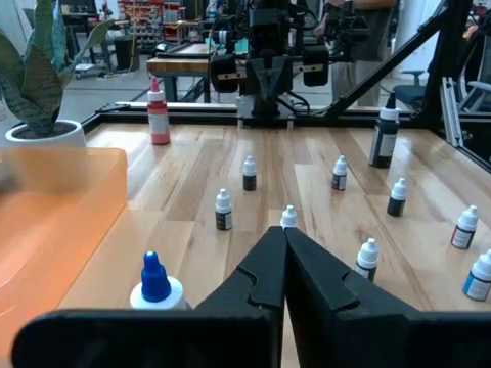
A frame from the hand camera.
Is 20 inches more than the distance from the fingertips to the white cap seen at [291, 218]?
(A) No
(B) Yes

(B)

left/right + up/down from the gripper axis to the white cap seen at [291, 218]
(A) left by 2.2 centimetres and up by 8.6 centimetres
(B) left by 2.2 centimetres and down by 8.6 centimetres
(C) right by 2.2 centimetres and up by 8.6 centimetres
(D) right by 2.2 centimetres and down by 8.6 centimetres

(D)

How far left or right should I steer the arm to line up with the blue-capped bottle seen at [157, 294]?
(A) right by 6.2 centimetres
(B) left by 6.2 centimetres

(B)

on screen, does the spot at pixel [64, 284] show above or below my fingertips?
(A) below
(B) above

(A)

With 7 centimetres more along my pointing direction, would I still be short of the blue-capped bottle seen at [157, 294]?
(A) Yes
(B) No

(B)

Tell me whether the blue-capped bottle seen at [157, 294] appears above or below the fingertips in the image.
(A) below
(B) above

(A)

